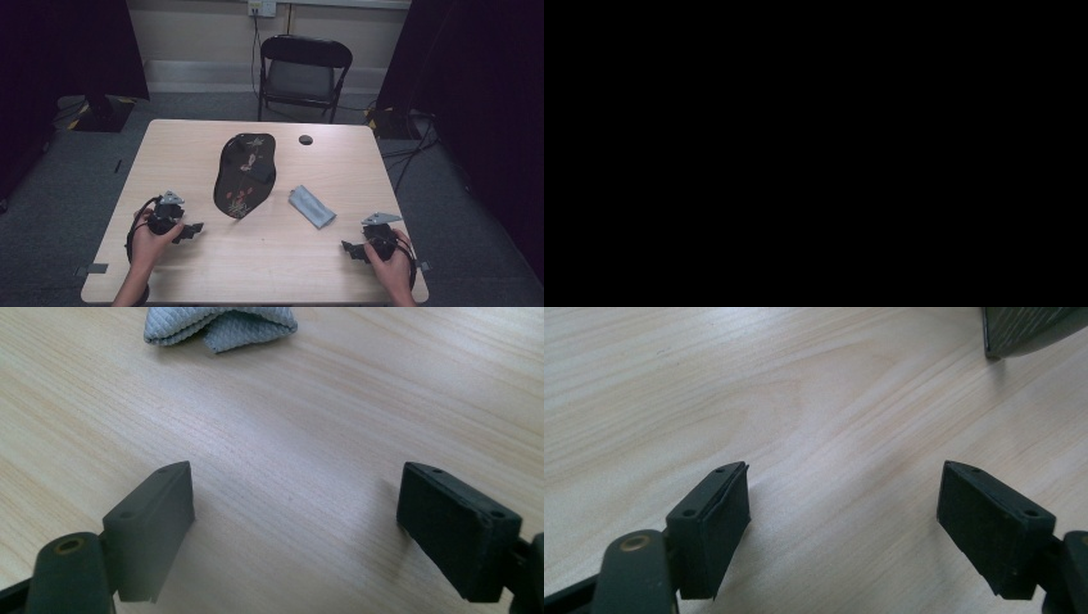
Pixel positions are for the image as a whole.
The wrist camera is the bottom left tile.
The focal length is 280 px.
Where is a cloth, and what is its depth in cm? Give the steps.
Pixel: (221, 324)
Endpoints: (144, 330), (295, 330)
Size in the image = 295 − 144 = 151 px
Real size ≈ 6.7 cm
Depth = focal length × real size ÷ size in the image = 280 × 6.7 ÷ 151 = 12.4 cm
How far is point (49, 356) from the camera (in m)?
0.131
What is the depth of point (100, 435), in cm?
11.7
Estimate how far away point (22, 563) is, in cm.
9.9
